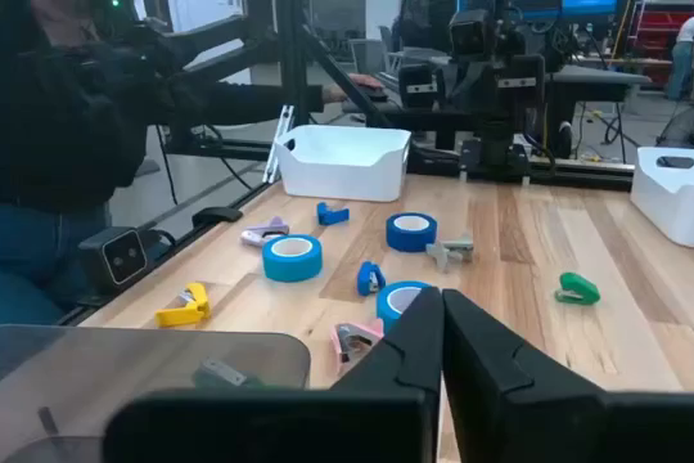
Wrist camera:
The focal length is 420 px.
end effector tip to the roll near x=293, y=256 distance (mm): 339
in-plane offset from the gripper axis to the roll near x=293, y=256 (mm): left 121, then down 117
